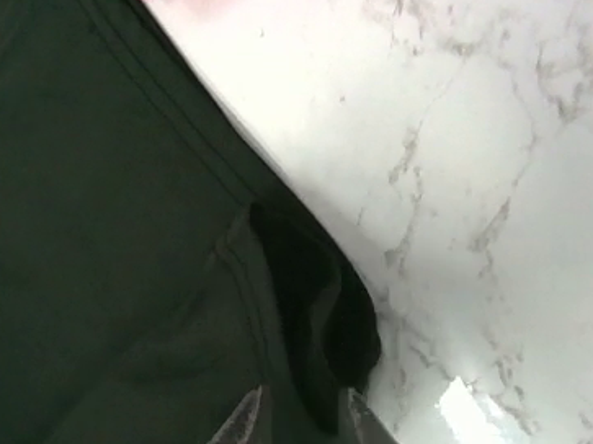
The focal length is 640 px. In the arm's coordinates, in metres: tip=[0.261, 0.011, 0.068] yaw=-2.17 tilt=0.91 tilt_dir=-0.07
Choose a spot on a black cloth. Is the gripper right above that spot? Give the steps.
Black cloth: pixel (51, 266)
Going straight down, the gripper lands at: (407, 366)
Gap right in the image ~ -0.165 m
Gap up in the image ~ 0.029 m
Image right, in the arm's axes = (cos(yaw), sin(yaw)) = (cos(-2.17), sin(-2.17)) = (-0.564, -0.826)
Image up, in the arm's axes = (-sin(yaw), cos(yaw)) = (0.826, -0.564)
Move = gap right * image right + gap up * image up = -0.165 * (-0.564, -0.826) + 0.029 * (0.826, -0.564) = (0.117, 0.120) m
New position = tip + move = (0.261, 0.011) + (0.117, 0.120) = (0.378, 0.131) m
Length of the move = sqrt(0.117**2 + 0.120**2) = 0.168 m
Lined up (within 0.02 m)? 0.168 >= 0.02, so no
